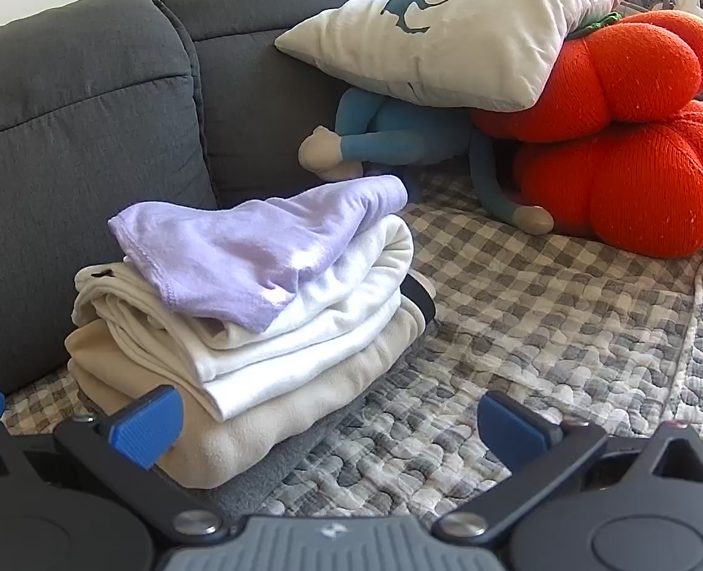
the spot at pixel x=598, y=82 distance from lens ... 38.6 cm
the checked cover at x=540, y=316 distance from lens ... 37.1 cm
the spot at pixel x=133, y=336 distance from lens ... 24.8 cm
